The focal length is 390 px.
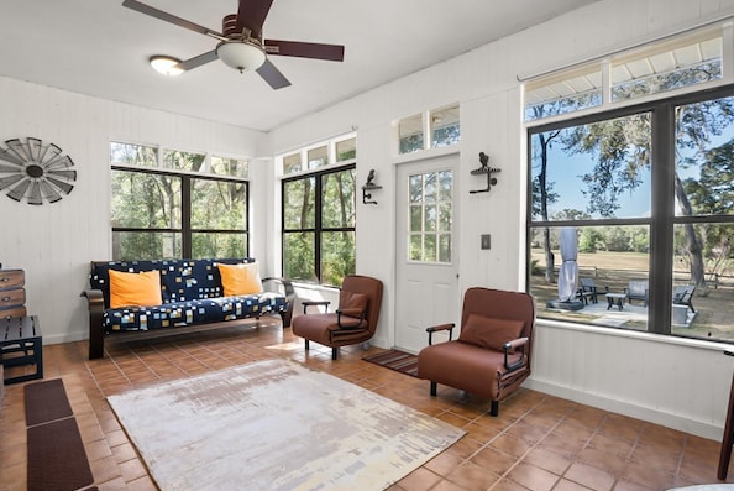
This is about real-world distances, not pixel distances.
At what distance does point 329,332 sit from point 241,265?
225 centimetres

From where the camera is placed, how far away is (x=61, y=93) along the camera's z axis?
4.73m

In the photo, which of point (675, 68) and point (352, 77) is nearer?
point (675, 68)

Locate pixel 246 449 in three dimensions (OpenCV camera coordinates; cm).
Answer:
(-70, 119, 236)

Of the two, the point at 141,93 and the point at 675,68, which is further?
the point at 141,93

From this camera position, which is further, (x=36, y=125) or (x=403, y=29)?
(x=36, y=125)

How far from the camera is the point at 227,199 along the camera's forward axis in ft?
20.4

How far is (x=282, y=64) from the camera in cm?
394

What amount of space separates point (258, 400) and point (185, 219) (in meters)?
3.61

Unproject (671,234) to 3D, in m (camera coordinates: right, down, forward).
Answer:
(2.10, -0.08, 2.65)

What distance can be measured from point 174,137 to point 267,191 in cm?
154

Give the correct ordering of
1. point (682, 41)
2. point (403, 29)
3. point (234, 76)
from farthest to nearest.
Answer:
1. point (234, 76)
2. point (403, 29)
3. point (682, 41)

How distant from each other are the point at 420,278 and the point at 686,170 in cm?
244

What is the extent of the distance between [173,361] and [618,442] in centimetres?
389

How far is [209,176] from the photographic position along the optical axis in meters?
5.99

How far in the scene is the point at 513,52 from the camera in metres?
3.32

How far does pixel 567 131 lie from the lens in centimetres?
318

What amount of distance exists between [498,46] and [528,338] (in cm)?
250

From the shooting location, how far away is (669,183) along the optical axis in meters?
2.65

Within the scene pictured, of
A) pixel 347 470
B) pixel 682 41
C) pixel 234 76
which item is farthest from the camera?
pixel 234 76

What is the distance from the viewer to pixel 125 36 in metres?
3.42

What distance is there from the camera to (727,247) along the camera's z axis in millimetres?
2476

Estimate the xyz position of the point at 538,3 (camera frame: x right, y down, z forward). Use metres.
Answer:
(1.28, -1.81, 2.87)
